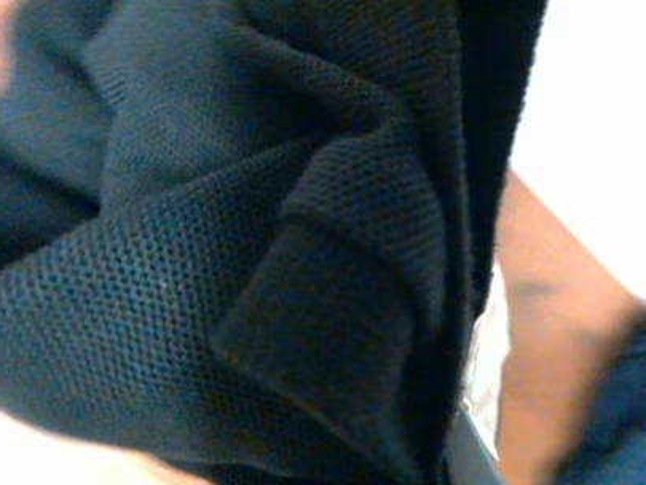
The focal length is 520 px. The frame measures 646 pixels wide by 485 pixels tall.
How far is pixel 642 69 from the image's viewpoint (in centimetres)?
27.2

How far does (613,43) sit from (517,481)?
0.31 m

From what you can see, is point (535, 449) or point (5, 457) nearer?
point (5, 457)

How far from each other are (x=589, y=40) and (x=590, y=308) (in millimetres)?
237

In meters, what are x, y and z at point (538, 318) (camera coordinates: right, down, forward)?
(0.173, 0.061, 0.398)

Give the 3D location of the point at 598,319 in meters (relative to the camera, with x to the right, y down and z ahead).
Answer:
(0.240, 0.067, 0.423)

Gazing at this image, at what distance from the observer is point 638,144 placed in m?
0.32

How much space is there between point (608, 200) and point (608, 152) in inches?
2.12

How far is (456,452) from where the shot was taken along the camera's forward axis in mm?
74

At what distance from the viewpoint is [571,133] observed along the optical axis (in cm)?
34.5

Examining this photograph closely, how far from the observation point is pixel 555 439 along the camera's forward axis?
396mm

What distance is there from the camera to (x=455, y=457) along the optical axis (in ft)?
0.24

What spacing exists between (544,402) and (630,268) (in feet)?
0.49

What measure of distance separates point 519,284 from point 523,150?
0.11 meters

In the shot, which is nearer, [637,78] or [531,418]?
[637,78]

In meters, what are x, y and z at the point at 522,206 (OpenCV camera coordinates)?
(0.159, -0.029, 0.397)

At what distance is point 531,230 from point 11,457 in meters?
0.36

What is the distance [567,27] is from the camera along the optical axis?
0.28m

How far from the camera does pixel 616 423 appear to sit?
0.36 meters

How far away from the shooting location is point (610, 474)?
0.34 metres
